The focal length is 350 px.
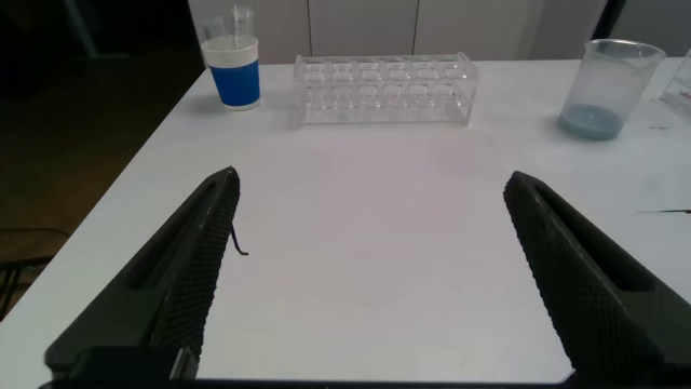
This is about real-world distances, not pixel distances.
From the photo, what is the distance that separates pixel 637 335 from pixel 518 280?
24.8cm

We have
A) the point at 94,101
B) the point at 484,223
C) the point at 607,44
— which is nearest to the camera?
the point at 484,223

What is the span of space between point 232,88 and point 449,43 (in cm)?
99.5

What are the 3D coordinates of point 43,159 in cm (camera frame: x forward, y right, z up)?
(177.5, -151.7, 17.4)

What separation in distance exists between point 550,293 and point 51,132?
2570mm

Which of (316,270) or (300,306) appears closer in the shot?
(300,306)

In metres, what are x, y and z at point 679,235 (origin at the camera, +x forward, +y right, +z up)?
(0.324, 0.320, -0.039)

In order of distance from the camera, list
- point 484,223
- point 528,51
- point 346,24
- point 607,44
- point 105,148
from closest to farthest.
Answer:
point 484,223, point 607,44, point 528,51, point 346,24, point 105,148

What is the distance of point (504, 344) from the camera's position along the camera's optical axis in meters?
0.251

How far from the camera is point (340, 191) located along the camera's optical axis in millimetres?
380

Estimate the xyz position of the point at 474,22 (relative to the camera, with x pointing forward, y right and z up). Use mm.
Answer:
(1140, 447, 563)

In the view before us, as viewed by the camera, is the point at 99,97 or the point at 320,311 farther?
the point at 99,97

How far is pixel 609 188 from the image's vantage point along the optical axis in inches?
14.78

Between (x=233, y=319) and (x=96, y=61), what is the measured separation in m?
3.364

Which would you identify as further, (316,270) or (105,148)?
(105,148)

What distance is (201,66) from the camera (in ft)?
8.739

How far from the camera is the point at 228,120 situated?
1.651 ft

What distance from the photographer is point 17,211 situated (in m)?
1.486

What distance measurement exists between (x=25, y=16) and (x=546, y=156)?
3351mm

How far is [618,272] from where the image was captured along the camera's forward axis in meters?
0.079

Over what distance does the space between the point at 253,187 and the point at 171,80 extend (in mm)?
2500

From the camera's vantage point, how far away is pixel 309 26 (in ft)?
4.221

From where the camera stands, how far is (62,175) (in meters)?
1.677
